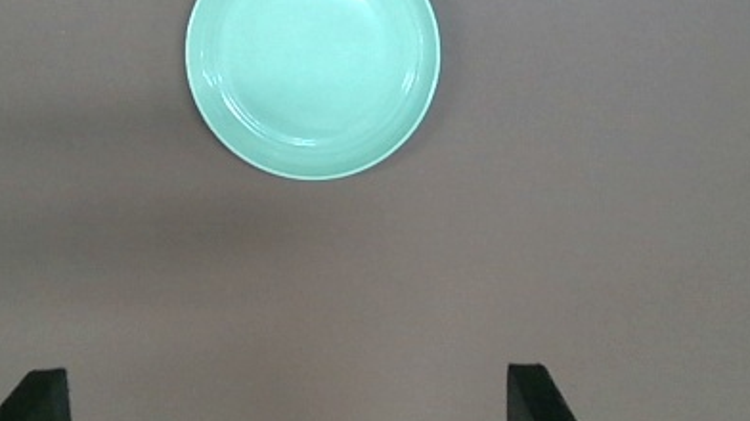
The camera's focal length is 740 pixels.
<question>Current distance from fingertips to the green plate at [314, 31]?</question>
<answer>~447 mm</answer>
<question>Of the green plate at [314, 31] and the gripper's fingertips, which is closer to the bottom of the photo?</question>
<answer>the gripper's fingertips</answer>
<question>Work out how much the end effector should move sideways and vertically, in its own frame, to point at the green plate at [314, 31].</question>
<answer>3 mm left / 72 mm up</answer>
